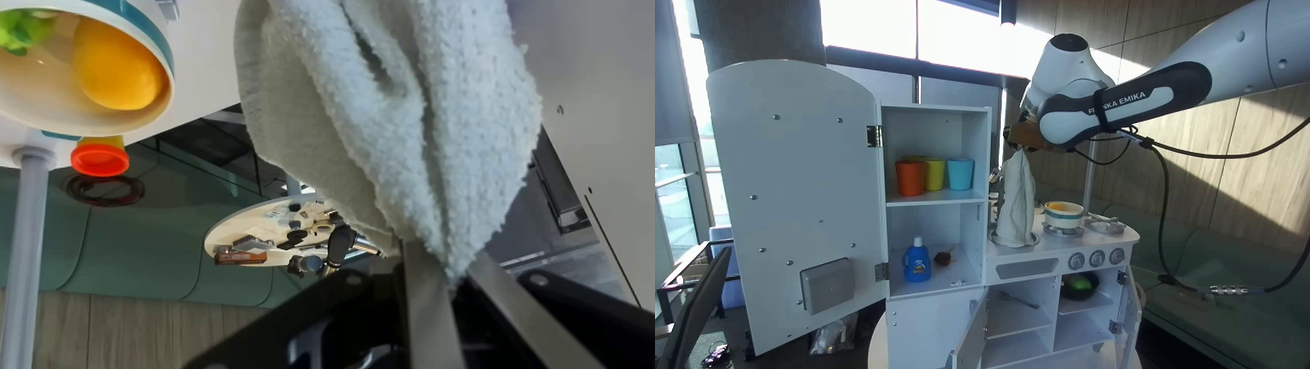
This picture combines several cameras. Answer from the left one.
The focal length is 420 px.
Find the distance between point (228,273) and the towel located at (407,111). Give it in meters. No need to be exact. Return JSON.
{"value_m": 3.0}
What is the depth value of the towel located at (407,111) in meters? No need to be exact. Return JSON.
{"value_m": 0.1}
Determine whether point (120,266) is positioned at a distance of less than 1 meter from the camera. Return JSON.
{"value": false}
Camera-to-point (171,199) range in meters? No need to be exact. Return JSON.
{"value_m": 2.3}
